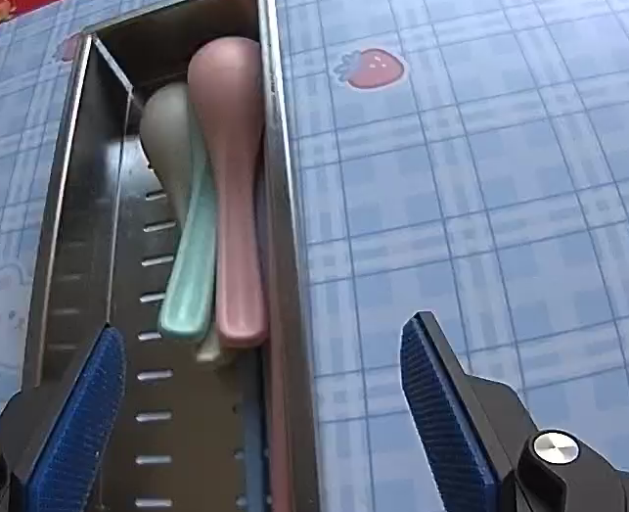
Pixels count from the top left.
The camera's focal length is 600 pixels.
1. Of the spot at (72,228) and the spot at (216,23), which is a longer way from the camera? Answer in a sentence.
The farther one is the spot at (216,23).
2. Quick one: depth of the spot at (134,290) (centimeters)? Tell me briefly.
23 centimeters.
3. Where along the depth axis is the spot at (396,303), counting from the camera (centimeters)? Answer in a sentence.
The depth is 21 centimeters.
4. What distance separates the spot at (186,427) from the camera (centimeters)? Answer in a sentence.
It's about 20 centimeters away.
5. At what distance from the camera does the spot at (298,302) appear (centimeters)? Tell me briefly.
17 centimeters, roughly.
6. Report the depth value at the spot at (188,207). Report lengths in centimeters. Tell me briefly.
23 centimeters or so.
